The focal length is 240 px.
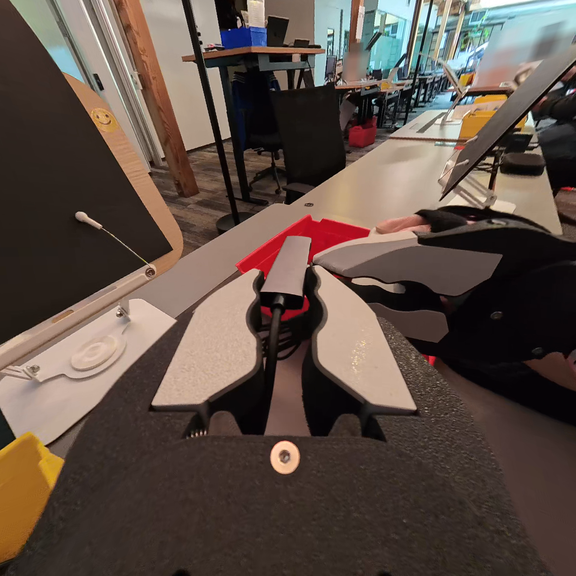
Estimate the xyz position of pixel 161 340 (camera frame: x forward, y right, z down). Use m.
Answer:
(0.081, -0.042, 0.018)

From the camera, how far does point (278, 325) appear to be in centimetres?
11.1

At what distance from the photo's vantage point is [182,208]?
267.8 centimetres

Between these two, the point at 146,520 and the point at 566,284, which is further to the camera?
the point at 566,284

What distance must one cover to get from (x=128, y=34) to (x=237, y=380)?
3187mm

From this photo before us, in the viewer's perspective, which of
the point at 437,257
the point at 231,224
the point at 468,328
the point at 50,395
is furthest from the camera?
the point at 231,224

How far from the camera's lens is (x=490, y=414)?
0.291 meters

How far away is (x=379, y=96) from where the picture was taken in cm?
426.1

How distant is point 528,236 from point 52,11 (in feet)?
14.937

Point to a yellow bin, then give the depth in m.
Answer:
(22, 486), 0.212 m

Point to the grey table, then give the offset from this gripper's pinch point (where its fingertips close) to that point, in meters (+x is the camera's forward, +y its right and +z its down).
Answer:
[389, 181], offset (0.852, 0.421, -0.432)

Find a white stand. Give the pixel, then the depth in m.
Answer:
[62, 370], 0.358 m

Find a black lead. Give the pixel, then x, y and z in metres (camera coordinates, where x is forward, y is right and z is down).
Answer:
(272, 339), at (0.107, -0.007, 0.023)

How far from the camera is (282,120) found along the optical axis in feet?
3.962

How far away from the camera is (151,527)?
40mm

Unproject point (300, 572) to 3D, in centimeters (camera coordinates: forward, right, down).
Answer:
(3.6, 0.2, 4.3)

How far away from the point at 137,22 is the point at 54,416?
10.017 ft

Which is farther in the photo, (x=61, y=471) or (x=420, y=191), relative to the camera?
(x=420, y=191)

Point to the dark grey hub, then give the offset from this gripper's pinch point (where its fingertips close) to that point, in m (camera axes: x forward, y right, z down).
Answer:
(288, 268), offset (-0.005, 0.001, -0.003)

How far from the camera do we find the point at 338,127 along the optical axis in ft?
4.634

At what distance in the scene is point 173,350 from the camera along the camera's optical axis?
7.8 centimetres

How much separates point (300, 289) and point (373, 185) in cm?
100.4
